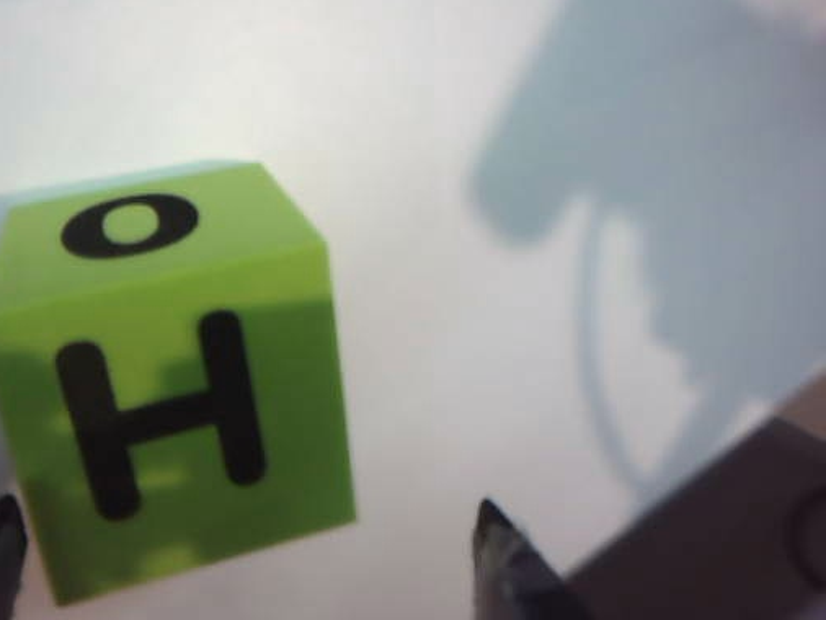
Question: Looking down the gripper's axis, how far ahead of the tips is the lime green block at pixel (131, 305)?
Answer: Roughly 0.9 in ahead of the tips.

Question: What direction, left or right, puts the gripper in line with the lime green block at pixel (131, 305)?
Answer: left

